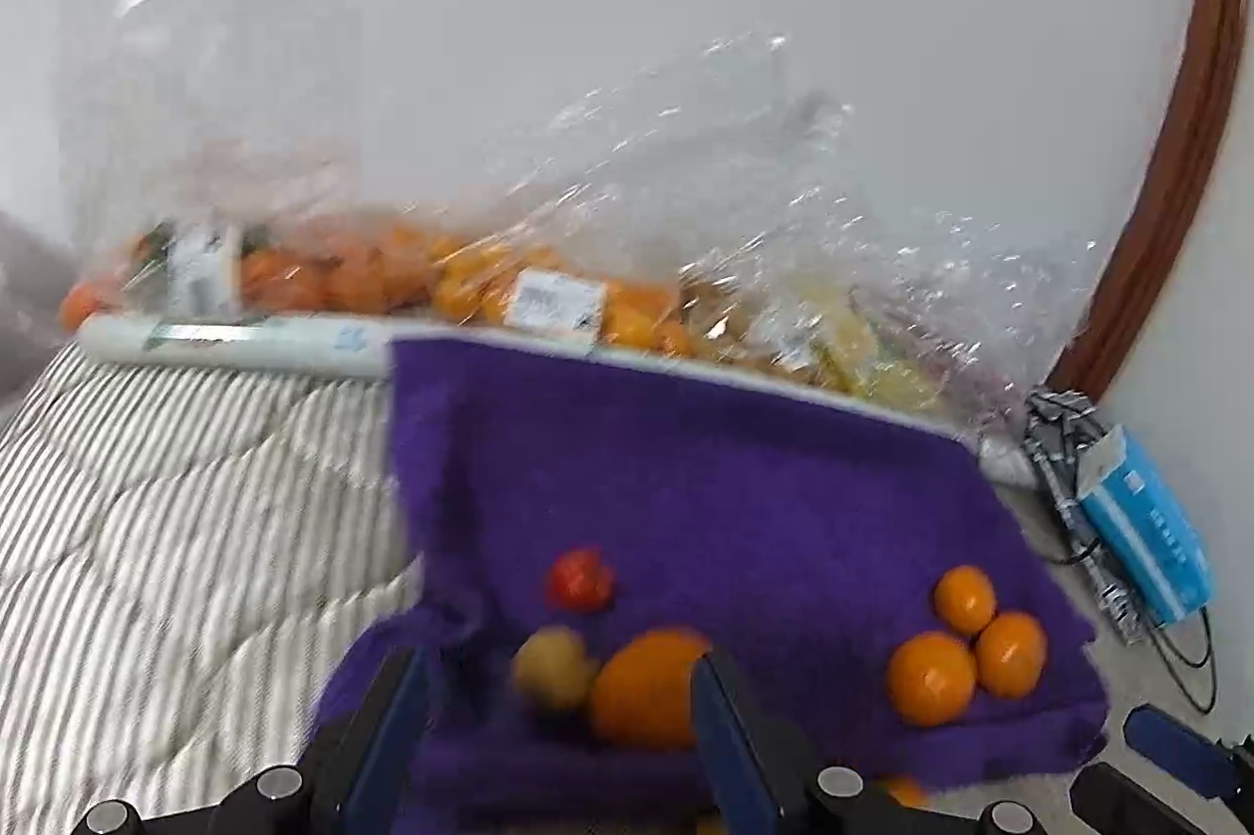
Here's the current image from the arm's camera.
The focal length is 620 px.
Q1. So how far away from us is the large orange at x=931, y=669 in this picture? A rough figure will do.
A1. 21 centimetres

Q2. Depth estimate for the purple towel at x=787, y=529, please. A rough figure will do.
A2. 29 centimetres

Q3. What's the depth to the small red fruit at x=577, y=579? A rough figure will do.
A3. 22 centimetres

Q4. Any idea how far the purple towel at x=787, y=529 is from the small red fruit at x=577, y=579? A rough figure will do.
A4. 13 centimetres

